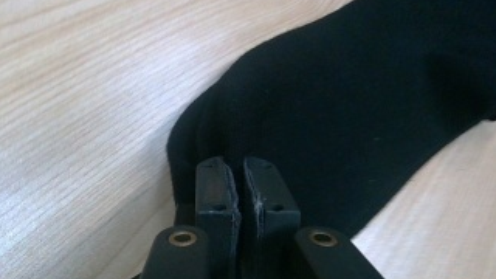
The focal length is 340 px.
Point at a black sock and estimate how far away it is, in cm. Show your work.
Position in the image: (347, 98)
Edge pixels: (296, 30), (409, 175)
Apparent size = sqrt((409 - 296)^2 + (175 - 30)^2) = 184 px
Physical size ≈ 8.3 cm
Depth = focal length * physical size / apparent size = 340 * 8.3 / 184 = 15.3 cm
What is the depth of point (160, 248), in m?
0.07
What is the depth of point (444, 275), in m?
0.13
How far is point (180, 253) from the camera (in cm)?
6.8
